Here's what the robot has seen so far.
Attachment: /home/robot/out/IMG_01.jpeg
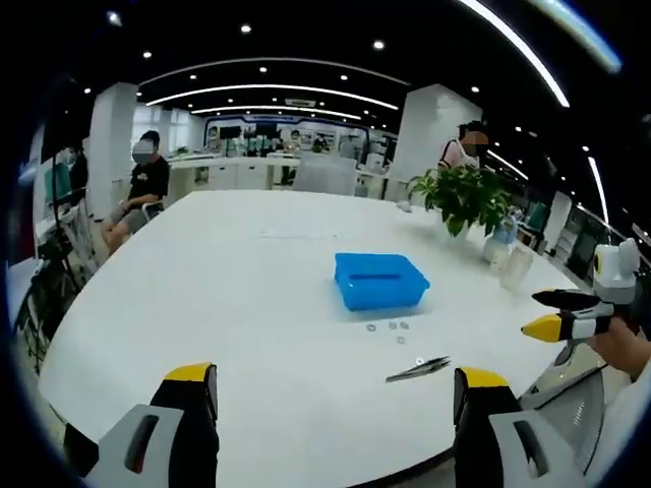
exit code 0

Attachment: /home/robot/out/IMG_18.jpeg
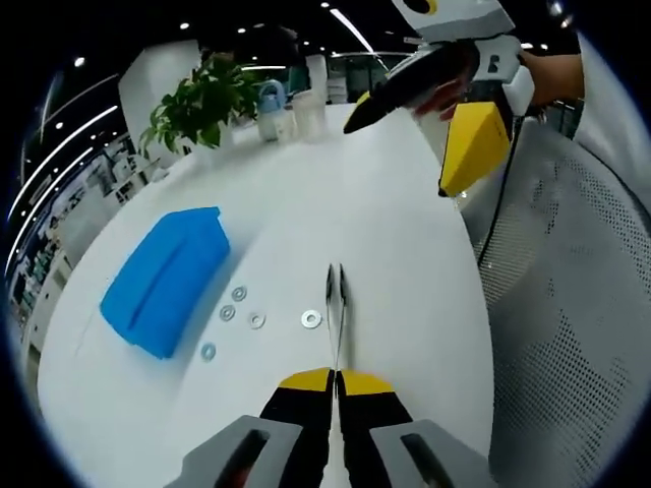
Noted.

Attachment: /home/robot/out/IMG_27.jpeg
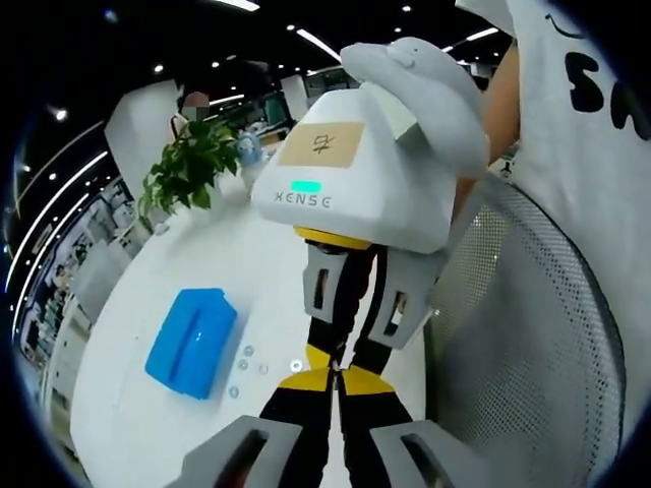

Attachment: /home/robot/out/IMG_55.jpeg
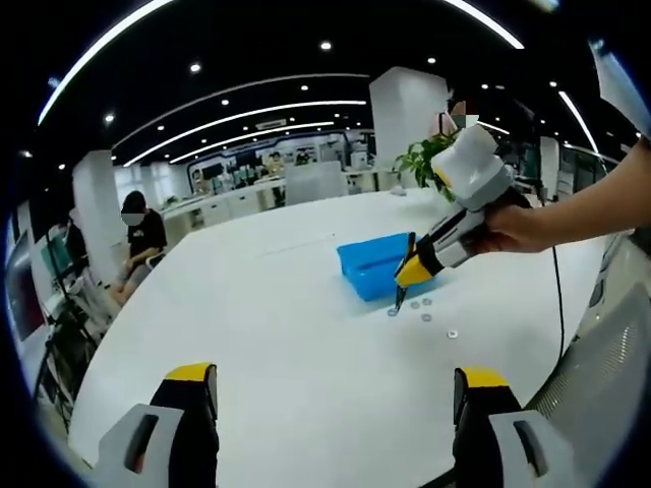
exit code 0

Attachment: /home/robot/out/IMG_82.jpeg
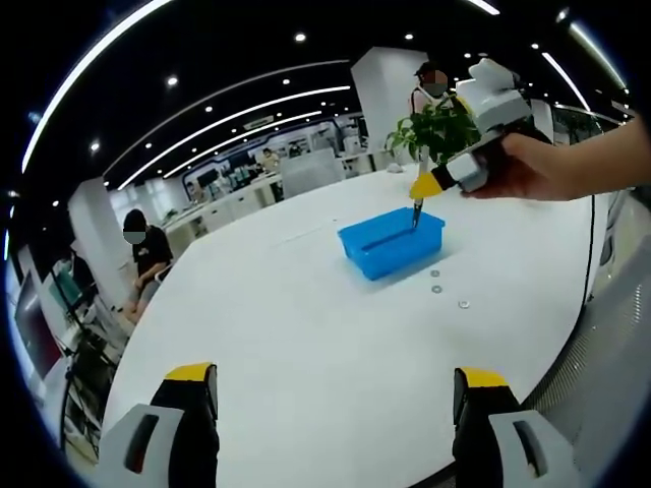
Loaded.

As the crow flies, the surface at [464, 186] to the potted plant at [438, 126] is 523 mm.
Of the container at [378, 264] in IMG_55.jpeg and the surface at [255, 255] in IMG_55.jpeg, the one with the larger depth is the surface at [255, 255] in IMG_55.jpeg.
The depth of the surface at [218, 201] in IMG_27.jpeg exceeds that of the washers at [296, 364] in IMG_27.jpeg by 403 mm.
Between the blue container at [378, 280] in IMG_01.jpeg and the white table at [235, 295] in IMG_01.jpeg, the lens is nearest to the white table.
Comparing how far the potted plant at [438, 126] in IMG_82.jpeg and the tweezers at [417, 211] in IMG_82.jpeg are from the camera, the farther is the potted plant.
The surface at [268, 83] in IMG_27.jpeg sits 3418 mm from the camera.
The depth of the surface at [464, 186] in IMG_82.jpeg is 192 mm.
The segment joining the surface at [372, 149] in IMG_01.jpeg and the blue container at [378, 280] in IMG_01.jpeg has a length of 4956 mm.
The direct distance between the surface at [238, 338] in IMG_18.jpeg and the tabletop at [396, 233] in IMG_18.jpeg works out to 191 mm.
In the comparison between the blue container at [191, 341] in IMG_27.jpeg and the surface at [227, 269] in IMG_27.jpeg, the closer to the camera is the blue container at [191, 341] in IMG_27.jpeg.
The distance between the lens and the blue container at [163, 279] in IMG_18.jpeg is 144 mm.
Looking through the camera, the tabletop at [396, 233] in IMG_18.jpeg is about 229 mm away.
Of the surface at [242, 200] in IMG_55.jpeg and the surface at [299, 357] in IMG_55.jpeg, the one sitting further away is the surface at [242, 200] in IMG_55.jpeg.
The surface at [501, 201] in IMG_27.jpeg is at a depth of 163 mm.
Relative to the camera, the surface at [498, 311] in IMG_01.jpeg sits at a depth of 437 mm.
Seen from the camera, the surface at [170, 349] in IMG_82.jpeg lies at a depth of 312 mm.
